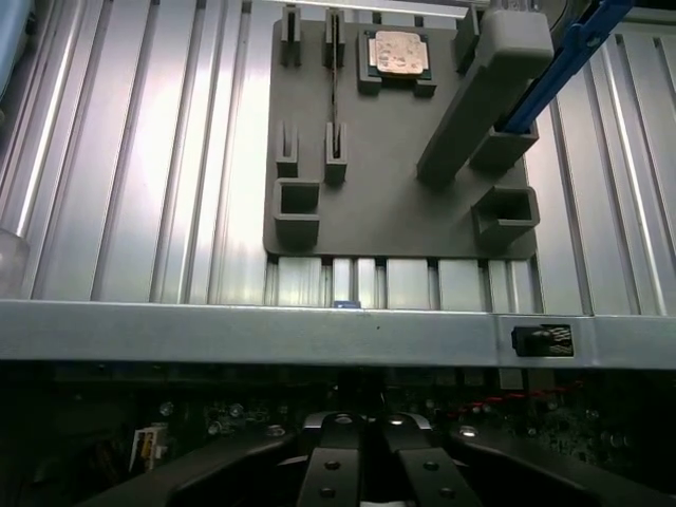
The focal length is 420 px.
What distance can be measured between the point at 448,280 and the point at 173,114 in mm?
259

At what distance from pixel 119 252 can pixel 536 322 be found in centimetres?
27.8

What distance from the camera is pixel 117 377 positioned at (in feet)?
0.505

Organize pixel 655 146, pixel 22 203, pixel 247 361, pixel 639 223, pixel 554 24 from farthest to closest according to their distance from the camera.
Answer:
pixel 655 146
pixel 639 223
pixel 22 203
pixel 554 24
pixel 247 361

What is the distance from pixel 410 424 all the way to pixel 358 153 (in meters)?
0.260

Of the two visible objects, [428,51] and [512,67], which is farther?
[428,51]

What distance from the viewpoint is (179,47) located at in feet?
1.204

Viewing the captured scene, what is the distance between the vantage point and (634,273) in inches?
12.83

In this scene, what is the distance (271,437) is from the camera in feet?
0.327

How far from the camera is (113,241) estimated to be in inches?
11.89

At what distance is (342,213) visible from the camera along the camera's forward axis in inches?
12.57

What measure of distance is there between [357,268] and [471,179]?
123mm

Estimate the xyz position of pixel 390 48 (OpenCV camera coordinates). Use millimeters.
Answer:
(46, -181, 354)

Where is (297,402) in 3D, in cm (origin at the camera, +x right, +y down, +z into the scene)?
(-2.5, 9.0, 25.8)

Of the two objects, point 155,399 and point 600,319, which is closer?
point 600,319

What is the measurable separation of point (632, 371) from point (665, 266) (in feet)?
0.867

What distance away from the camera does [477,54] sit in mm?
222

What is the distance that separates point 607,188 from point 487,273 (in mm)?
138

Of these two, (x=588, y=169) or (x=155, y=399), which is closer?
(x=155, y=399)

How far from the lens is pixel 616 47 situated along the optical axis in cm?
40.7

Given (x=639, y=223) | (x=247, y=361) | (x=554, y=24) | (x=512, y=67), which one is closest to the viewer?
(x=247, y=361)

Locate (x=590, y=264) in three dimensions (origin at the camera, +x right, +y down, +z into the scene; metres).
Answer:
(0.201, 0.005, 0.326)

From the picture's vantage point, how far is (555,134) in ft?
1.199
